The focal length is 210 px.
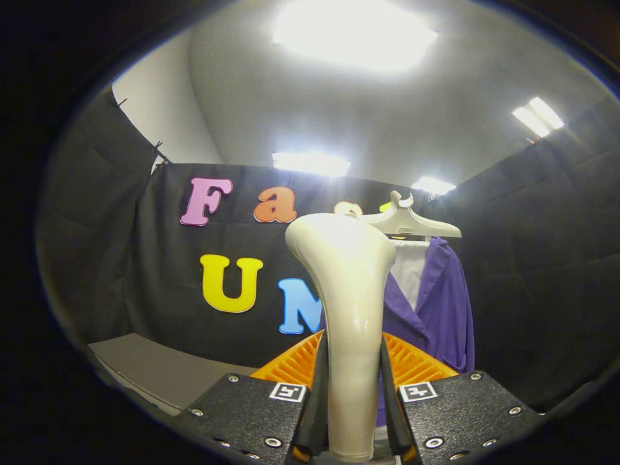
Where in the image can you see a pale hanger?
[409,223]

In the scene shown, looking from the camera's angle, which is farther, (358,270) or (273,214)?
(273,214)

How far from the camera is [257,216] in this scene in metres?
1.02

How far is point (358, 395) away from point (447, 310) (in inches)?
16.45

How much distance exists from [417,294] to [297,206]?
801 mm

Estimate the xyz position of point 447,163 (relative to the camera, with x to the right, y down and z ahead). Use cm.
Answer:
(181.9, -112.6, 230.5)

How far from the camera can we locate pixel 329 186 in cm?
116.0

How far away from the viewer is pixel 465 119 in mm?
1414

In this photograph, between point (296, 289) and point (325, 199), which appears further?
point (325, 199)

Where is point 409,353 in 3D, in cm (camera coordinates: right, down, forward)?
(5.0, 7.5, 8.7)

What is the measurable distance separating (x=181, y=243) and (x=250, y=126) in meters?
1.70

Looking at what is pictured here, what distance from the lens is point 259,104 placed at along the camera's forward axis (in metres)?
1.61

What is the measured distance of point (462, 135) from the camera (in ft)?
5.49

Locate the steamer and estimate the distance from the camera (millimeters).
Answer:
[347,303], 117 millimeters

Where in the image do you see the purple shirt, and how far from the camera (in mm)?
(438, 303), 383 mm

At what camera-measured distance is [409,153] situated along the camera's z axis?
7.386ft

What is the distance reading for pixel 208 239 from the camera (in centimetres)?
93.0

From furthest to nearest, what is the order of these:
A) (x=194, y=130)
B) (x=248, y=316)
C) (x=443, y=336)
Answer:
(x=194, y=130) → (x=248, y=316) → (x=443, y=336)

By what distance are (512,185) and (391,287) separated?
2.629 feet

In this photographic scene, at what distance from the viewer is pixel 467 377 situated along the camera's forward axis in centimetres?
4.6
